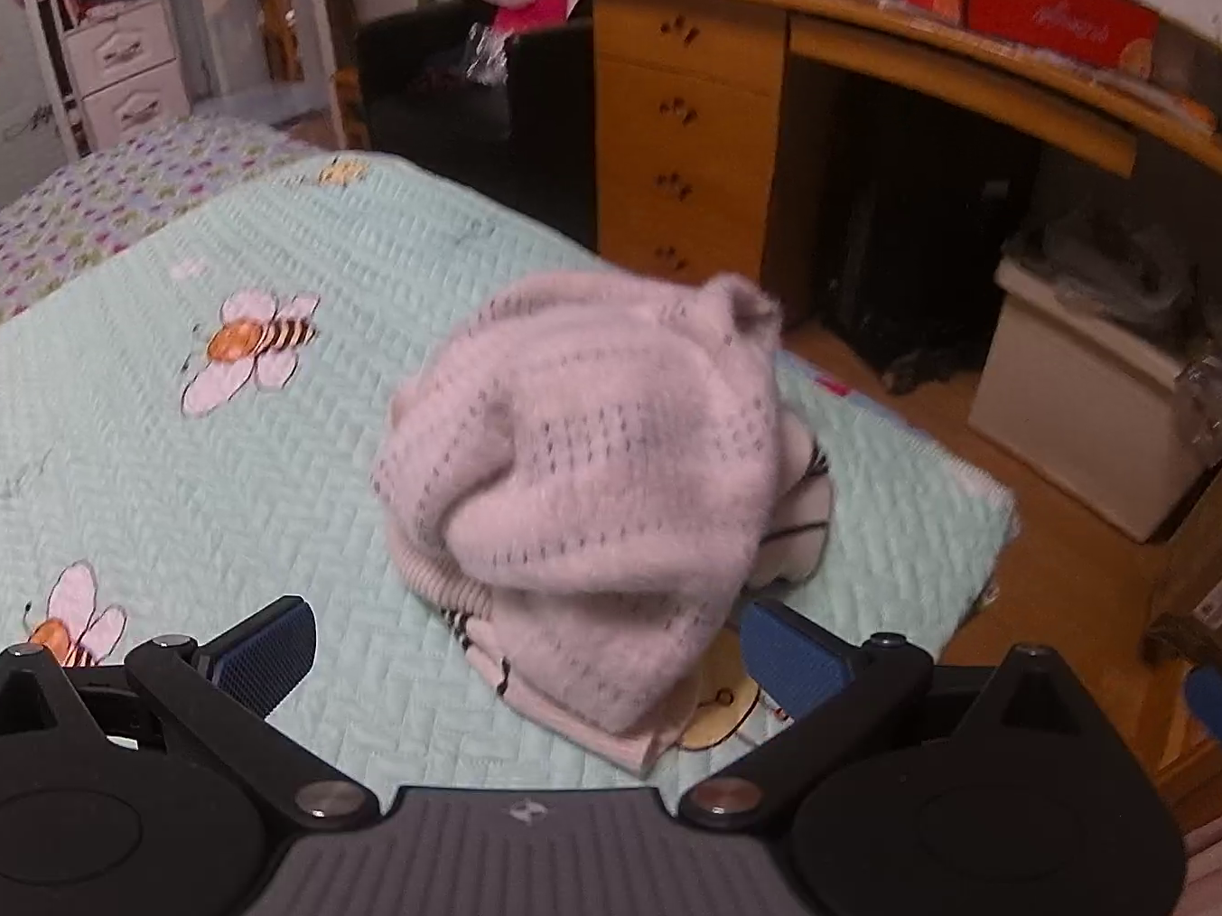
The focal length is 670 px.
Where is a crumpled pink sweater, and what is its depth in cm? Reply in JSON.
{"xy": [583, 496], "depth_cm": 26.9}
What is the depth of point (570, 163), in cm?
126.2
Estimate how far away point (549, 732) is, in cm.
31.1
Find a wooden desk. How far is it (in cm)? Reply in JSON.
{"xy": [692, 126], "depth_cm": 102.9}
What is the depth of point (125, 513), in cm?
44.7
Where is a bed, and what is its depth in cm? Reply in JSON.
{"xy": [87, 460], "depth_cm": 49.6}
